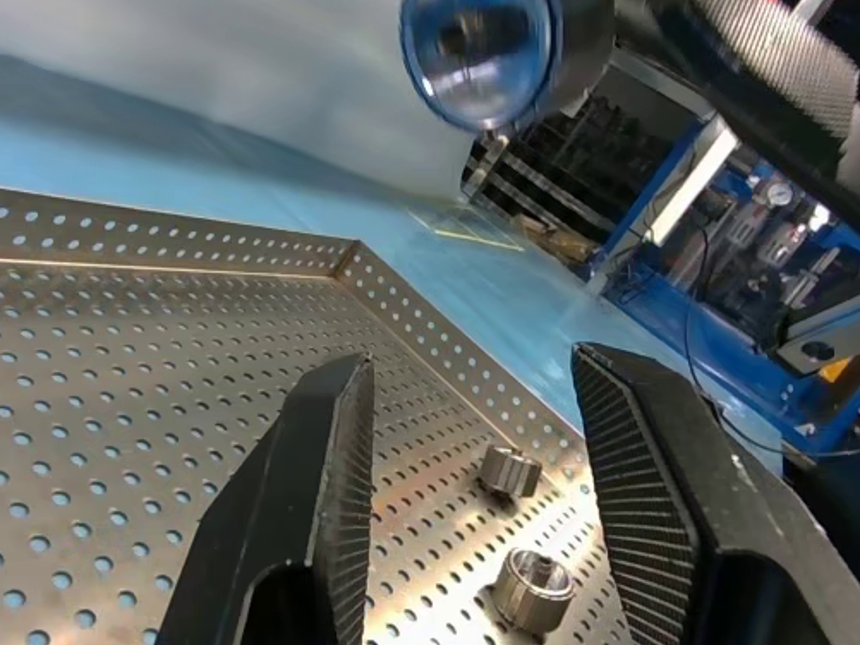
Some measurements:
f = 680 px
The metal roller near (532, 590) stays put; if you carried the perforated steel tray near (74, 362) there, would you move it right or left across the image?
right
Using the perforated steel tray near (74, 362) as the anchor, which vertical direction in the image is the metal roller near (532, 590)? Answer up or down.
down
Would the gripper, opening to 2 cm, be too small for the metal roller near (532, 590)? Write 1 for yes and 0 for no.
1
